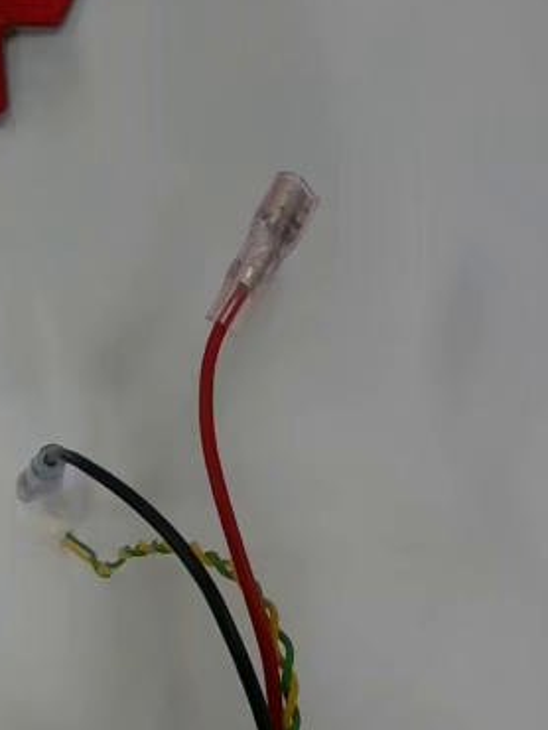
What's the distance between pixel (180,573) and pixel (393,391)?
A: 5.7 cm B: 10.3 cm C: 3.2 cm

A

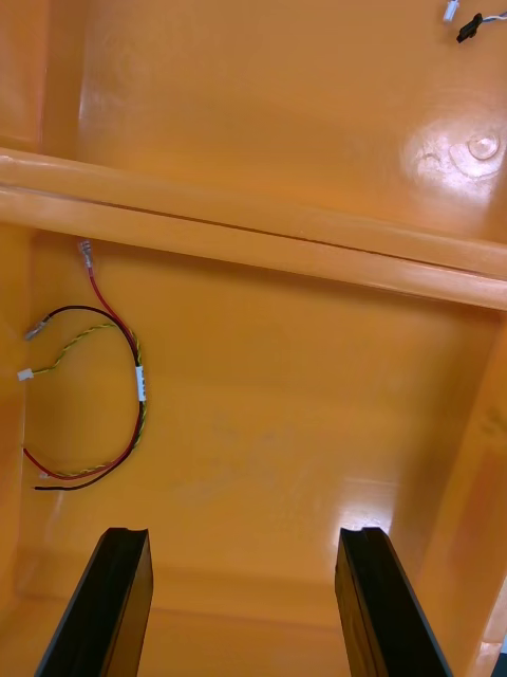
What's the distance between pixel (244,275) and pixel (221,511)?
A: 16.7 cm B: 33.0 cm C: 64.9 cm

A

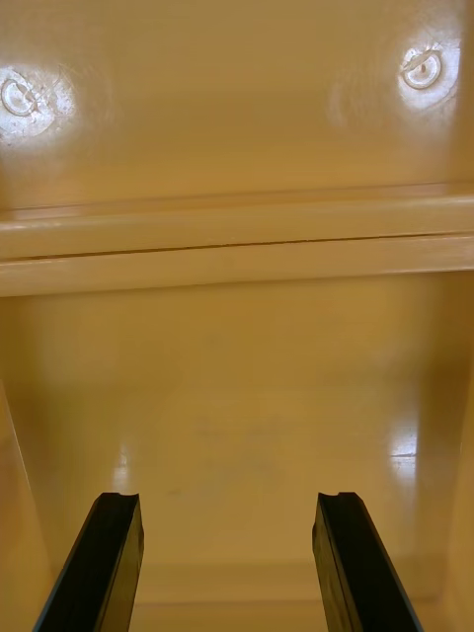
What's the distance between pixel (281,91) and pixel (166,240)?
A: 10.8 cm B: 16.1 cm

A

